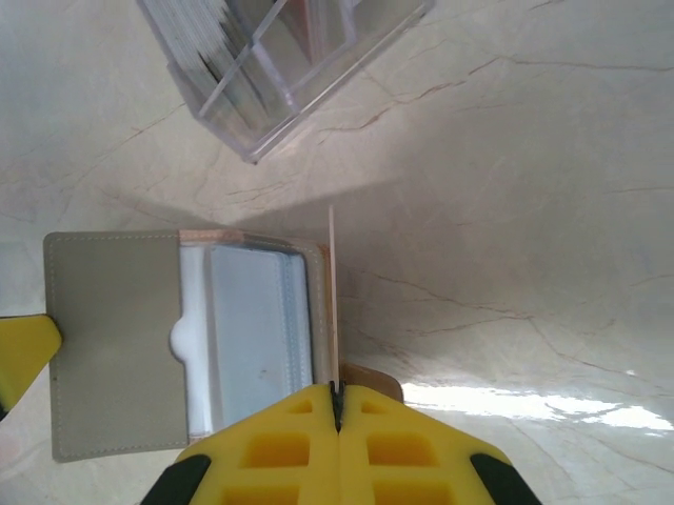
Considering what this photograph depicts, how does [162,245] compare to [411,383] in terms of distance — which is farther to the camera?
[162,245]

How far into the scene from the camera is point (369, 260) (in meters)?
0.162

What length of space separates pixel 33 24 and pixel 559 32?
27.5 cm

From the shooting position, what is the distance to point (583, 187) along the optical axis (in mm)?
127

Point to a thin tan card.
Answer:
[329,296]

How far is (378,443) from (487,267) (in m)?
0.090

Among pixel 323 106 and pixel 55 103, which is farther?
pixel 55 103

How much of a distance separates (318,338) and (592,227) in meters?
0.098

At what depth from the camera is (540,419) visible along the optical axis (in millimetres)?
141

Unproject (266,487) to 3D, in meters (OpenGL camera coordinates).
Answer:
(-0.009, -0.033, -0.057)

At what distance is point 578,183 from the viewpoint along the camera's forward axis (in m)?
0.128

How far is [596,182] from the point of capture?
126 millimetres

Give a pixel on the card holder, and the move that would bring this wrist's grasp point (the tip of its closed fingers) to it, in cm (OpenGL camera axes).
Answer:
(116, 347), offset (-9.9, -0.7, -9.3)

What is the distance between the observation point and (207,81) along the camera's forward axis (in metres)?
0.123

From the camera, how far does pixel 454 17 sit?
13.8cm

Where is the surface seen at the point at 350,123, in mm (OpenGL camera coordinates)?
(7, 50, -159)

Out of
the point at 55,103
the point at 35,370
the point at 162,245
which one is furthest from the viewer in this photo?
the point at 55,103

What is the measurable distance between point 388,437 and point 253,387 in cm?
11.3

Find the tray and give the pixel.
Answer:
(263, 116)

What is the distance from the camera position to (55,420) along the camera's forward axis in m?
0.182
